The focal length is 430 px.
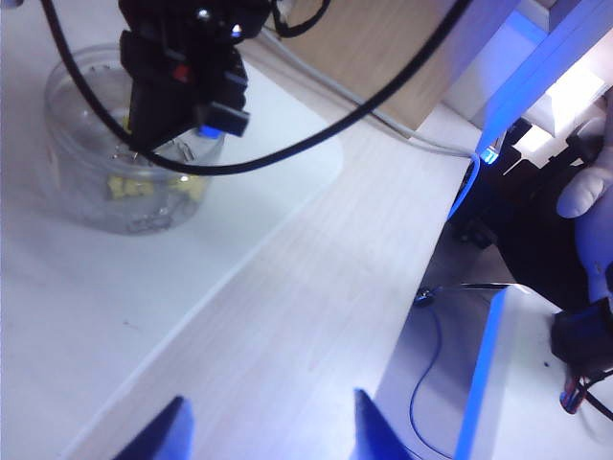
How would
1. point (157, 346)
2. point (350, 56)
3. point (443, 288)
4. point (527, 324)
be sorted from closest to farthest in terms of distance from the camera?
1. point (157, 346)
2. point (527, 324)
3. point (350, 56)
4. point (443, 288)

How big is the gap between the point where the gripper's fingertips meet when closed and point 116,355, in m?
0.177

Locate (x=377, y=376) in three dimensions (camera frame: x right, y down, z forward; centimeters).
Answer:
(5.2, 12.1, 36.2)

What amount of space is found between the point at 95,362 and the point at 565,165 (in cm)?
117.7

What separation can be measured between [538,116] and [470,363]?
0.724 meters

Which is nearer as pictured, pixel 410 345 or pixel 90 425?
pixel 90 425

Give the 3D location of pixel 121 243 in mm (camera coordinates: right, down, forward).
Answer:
(-120, 8, 272)

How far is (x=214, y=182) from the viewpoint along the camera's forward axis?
32.3 cm

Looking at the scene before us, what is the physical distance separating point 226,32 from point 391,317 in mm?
284

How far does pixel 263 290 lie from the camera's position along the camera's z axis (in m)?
0.360

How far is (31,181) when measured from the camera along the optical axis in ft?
0.883

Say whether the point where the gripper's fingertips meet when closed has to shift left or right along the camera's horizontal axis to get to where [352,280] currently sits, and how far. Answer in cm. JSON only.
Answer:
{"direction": "right", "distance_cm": 4.5}

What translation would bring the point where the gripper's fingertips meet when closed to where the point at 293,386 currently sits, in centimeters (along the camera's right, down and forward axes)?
(-0.7, 8.0, 23.5)

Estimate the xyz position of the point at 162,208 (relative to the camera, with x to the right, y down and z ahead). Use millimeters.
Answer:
(-100, -15, 285)

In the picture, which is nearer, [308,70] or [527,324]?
[527,324]

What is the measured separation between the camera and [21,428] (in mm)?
206

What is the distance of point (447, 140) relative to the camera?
57.4 cm

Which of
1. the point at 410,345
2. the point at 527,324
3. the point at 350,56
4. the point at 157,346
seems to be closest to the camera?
the point at 157,346

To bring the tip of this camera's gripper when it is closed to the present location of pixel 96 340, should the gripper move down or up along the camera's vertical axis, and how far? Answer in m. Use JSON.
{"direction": "down", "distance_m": 0.022}

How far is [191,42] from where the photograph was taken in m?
0.196

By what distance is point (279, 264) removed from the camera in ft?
1.244

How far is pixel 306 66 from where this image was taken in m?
0.541

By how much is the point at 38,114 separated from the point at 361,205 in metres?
0.290

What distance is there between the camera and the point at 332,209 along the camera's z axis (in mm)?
438

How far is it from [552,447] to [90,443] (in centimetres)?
35.1

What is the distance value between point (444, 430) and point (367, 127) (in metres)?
0.953

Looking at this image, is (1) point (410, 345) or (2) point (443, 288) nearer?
(1) point (410, 345)
